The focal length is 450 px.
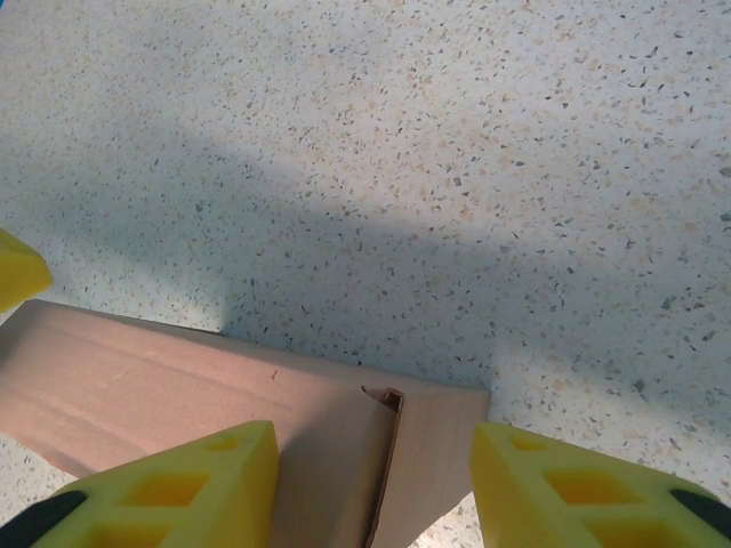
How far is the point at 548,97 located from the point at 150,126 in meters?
0.277

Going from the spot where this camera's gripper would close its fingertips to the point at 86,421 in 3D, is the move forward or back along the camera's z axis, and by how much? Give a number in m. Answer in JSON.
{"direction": "forward", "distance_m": 0.035}

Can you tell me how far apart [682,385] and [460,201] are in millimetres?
111

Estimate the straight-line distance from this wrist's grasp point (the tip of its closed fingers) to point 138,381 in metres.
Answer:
0.074

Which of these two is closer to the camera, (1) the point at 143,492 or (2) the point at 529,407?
(1) the point at 143,492

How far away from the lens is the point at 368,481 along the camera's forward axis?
0.091 metres

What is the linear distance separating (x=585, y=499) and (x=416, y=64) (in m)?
0.219

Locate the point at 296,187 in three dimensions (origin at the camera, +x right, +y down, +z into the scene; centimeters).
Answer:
(-4.0, -5.1, 25.2)

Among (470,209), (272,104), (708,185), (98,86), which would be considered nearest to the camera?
(708,185)

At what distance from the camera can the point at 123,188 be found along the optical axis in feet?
1.073

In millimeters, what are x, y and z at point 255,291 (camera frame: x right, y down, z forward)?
(-62, 7, 249)

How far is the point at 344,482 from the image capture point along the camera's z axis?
8.8 centimetres

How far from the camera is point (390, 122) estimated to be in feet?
0.762

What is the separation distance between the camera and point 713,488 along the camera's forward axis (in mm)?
144

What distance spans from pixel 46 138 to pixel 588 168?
0.443 metres

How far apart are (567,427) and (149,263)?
0.863ft

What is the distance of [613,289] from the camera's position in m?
0.170

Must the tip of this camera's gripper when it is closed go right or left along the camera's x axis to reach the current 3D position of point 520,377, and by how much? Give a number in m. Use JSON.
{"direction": "right", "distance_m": 0.060}

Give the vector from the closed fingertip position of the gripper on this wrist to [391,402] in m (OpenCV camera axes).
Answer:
(0.004, -0.008, 0.004)

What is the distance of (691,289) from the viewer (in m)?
0.158

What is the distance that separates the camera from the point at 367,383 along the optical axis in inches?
3.80

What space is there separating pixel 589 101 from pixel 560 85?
0.016 meters

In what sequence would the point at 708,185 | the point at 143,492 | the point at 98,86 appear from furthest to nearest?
1. the point at 98,86
2. the point at 708,185
3. the point at 143,492

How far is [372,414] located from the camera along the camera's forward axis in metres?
0.092

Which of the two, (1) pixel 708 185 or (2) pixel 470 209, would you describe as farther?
(2) pixel 470 209

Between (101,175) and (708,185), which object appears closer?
(708,185)

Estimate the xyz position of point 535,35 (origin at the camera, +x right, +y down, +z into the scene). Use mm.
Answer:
(78, -113, 206)
